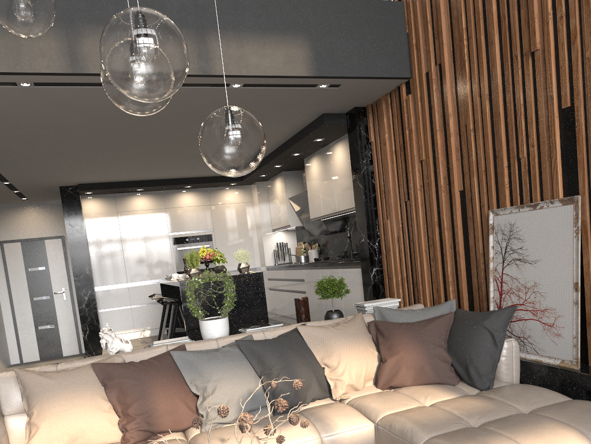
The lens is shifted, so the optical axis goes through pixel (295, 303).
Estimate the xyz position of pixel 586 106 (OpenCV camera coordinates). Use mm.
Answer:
(1606, -1094, 2792)

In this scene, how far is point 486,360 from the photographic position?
3069 mm

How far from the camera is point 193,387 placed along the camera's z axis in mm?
2963

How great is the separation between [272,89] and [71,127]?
187 centimetres

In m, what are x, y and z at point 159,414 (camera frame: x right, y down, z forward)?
(-0.75, 0.61, 2.79)

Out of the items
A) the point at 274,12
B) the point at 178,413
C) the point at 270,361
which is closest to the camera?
the point at 178,413

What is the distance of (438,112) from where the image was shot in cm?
395

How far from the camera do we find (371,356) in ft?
11.0

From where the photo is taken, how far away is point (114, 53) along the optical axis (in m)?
1.31

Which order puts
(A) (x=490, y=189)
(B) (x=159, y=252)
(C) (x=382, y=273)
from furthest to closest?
(B) (x=159, y=252)
(C) (x=382, y=273)
(A) (x=490, y=189)

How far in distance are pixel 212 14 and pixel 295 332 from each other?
2350 mm

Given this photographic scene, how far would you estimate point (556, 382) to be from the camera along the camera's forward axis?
3.03m

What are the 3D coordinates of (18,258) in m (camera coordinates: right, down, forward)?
(-4.60, -0.77, 8.39)

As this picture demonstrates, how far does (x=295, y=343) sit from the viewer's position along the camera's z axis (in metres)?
3.24

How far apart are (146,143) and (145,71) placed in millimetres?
4371

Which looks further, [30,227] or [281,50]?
[30,227]

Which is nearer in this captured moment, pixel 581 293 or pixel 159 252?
pixel 581 293

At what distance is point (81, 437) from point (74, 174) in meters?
4.90

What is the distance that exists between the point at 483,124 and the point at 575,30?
2.73 ft

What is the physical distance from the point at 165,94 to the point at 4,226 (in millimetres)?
8240

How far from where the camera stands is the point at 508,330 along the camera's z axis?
3436 mm

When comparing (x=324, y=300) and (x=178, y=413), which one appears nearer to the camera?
(x=178, y=413)

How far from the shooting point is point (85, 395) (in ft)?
9.10
